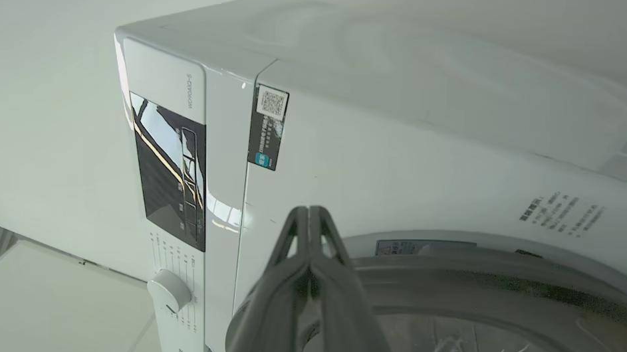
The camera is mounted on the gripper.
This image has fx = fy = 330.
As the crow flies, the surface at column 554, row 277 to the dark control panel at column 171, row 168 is 325mm.
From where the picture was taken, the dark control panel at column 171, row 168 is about 310mm away.
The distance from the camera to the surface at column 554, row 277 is 224mm.
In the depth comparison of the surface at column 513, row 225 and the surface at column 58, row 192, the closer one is the surface at column 513, row 225.
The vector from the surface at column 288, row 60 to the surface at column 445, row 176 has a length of 162mm.
